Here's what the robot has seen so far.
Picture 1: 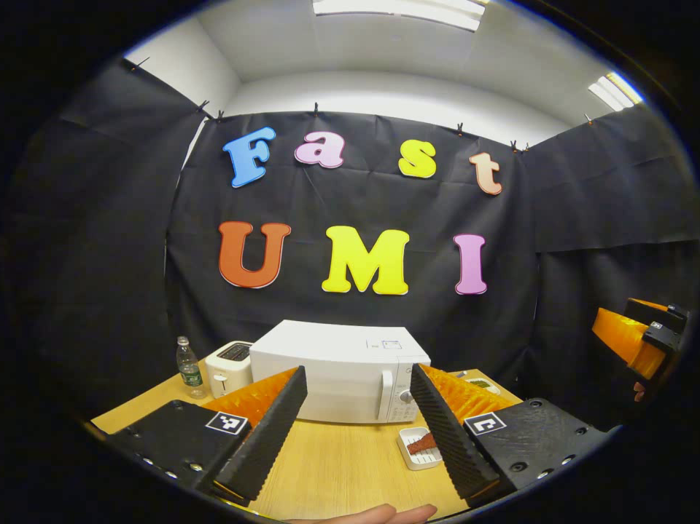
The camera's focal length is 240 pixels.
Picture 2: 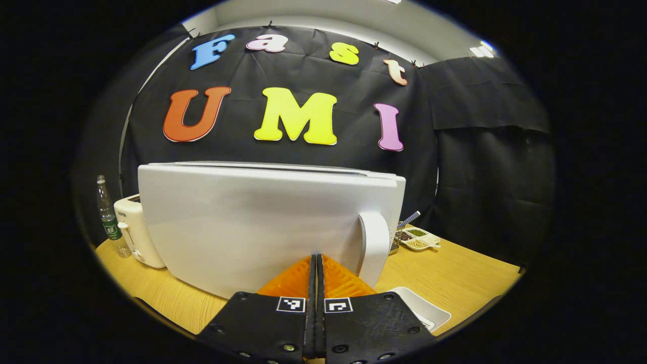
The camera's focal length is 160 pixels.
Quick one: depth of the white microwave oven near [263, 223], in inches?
4.9 in
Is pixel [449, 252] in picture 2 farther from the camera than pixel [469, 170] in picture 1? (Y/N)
N
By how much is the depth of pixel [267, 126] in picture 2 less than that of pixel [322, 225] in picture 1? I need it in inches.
13.4 in
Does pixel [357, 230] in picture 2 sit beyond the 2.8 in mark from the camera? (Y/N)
Y
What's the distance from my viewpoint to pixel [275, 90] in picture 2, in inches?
22.0 in
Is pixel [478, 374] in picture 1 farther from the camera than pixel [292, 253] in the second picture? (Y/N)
Y
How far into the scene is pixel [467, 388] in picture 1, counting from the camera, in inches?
4.0 in
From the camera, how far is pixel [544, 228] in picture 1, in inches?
32.7 in
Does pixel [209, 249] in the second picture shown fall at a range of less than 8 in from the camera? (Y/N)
Y
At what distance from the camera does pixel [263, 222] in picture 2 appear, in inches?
4.9 in
